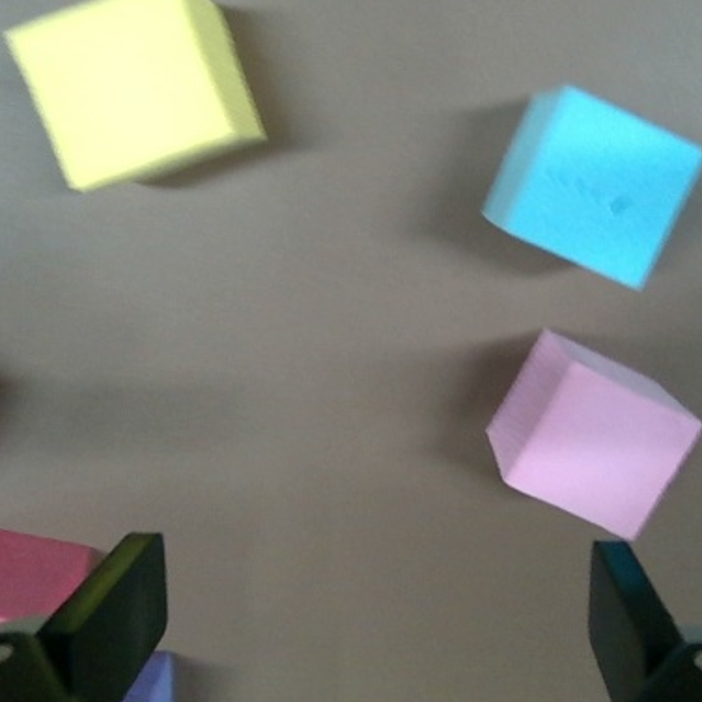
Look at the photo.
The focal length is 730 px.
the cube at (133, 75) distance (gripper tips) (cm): 19.9
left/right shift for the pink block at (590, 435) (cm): right by 7.9
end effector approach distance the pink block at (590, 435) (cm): 13.7
